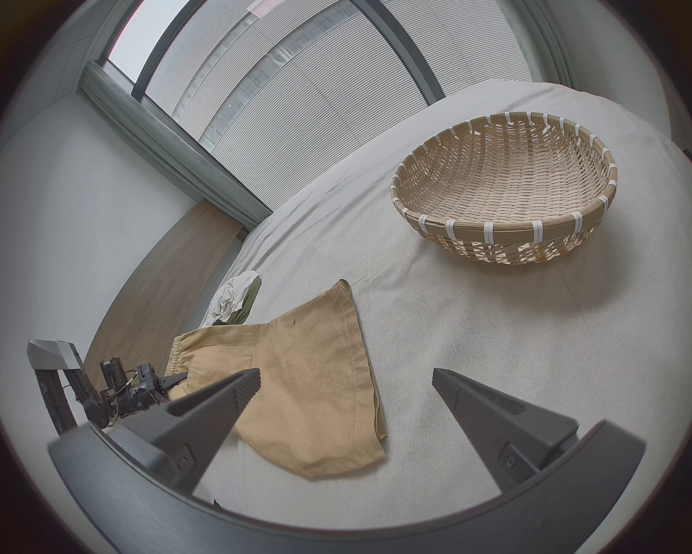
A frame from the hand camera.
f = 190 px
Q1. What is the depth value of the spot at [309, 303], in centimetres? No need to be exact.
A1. 33

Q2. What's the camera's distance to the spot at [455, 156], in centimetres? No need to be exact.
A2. 26

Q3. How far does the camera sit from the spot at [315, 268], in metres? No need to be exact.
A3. 0.41

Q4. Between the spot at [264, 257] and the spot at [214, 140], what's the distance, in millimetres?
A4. 1123

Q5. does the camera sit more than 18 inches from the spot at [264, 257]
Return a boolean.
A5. True

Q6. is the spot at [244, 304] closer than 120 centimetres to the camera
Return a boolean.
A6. True

